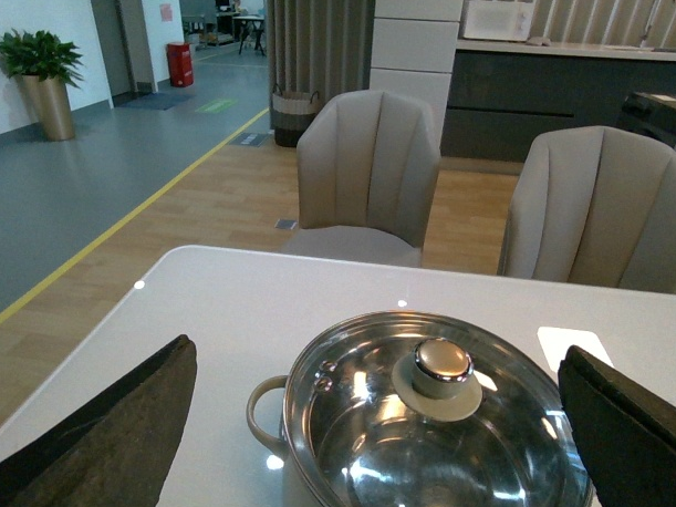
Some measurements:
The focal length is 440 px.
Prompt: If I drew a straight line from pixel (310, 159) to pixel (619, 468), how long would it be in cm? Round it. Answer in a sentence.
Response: The actual distance between pixel (310, 159) and pixel (619, 468) is close to 145 cm.

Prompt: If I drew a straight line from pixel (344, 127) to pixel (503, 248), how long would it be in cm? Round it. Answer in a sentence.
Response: The actual distance between pixel (344, 127) and pixel (503, 248) is close to 67 cm.

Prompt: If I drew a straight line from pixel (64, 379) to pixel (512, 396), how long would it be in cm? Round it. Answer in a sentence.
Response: The actual distance between pixel (64, 379) and pixel (512, 396) is close to 53 cm.

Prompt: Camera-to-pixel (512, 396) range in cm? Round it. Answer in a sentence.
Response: The depth of pixel (512, 396) is 40 cm.

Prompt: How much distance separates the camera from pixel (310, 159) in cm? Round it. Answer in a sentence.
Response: Pixel (310, 159) sits 148 cm from the camera.

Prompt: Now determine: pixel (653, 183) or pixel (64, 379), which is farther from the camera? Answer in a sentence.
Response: Checking pixel (653, 183) against pixel (64, 379), the farther from the camera turns out to be pixel (653, 183).

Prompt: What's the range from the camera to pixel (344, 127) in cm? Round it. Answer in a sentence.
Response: The image puts pixel (344, 127) at a depth of 149 cm.

